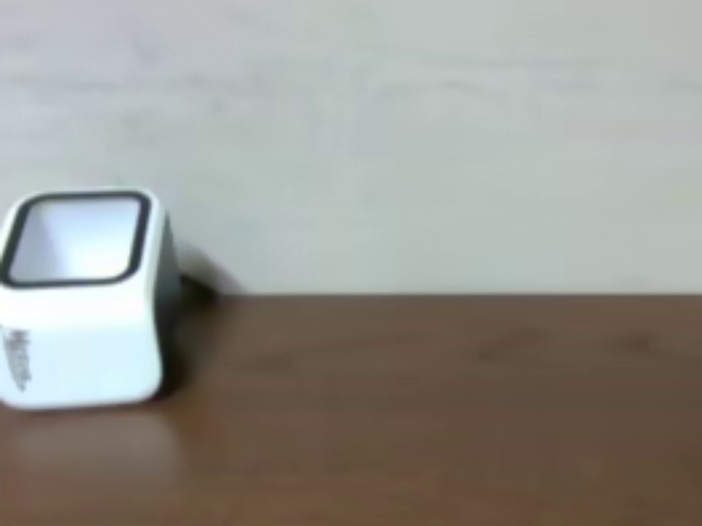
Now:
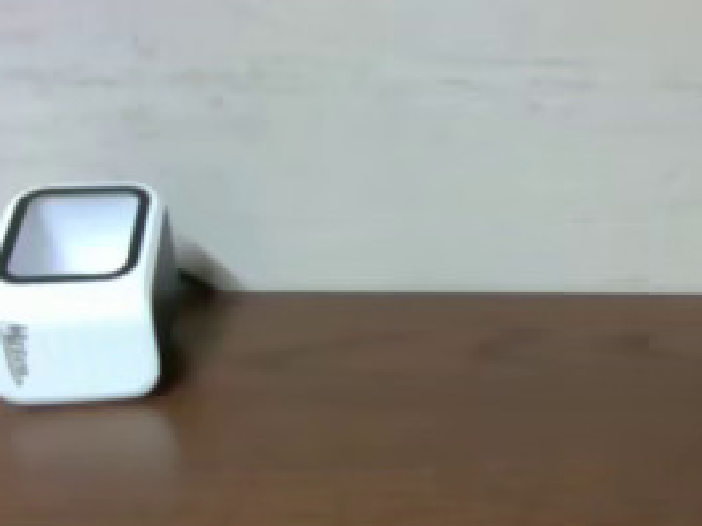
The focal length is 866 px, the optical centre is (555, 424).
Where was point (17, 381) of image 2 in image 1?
[20, 386]
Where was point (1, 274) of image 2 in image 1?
[3, 280]
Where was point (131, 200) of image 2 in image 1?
[132, 205]
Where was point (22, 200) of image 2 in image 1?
[23, 206]
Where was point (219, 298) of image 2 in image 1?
[221, 302]
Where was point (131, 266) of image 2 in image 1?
[133, 271]
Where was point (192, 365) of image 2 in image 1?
[195, 369]
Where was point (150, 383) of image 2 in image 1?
[153, 388]
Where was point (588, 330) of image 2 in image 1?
[590, 331]
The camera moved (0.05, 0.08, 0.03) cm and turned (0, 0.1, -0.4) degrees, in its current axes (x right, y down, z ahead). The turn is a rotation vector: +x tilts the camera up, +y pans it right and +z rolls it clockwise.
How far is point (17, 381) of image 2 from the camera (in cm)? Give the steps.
Match in image 1: (20, 386)
Lens distortion: small
Without the rotation = (20, 386) rotated by (0, -0.1, 0.4) degrees = (18, 382)
Disparity in x = 18 - 17 = 1 px, too small to triangulate
Estimated depth ≈ 45.3 cm
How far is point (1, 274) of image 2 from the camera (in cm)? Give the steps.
Match in image 1: (3, 280)
Lens distortion: too large to triangulate
Estimated depth ≈ 44.5 cm
